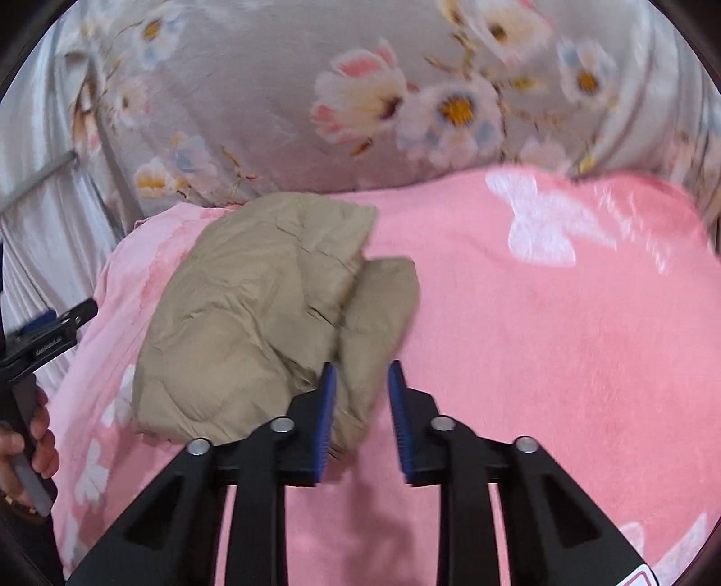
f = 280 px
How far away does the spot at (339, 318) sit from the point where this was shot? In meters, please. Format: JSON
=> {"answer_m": 0.225}
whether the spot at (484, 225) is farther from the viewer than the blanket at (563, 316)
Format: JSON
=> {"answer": true}
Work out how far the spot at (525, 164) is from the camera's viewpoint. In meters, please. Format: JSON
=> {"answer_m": 0.473}
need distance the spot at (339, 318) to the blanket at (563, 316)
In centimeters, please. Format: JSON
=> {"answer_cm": 24.4}
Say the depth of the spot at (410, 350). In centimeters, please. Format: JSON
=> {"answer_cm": 27.5}
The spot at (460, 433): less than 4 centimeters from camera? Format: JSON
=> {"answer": false}
